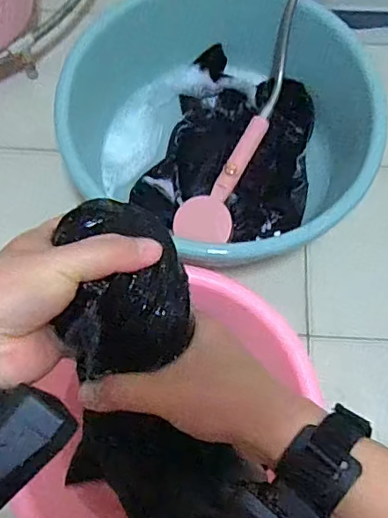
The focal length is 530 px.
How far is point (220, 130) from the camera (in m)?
0.81
